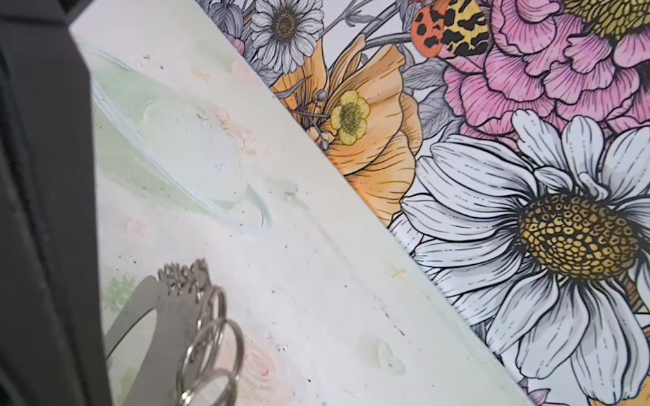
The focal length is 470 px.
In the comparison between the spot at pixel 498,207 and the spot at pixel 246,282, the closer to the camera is the spot at pixel 246,282.
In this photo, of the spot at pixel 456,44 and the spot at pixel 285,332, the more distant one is the spot at pixel 456,44.
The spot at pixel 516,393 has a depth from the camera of 55.6 cm.
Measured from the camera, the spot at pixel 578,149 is 57.0 cm away.
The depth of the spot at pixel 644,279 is 54.9 cm.
